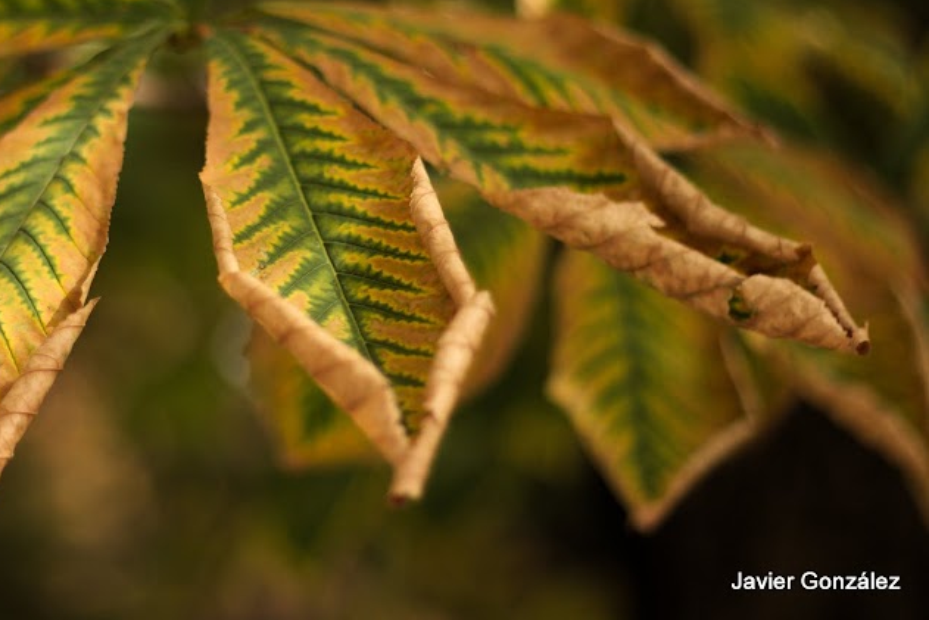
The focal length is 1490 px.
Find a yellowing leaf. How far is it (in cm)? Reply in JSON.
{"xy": [597, 195], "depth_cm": 32.1}
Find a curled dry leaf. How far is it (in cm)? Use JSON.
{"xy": [539, 64], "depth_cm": 37.7}
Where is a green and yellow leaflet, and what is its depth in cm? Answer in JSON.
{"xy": [642, 386], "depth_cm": 44.9}
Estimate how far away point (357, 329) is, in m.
0.288
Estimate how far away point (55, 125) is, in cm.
33.6
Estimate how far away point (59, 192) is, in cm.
32.0
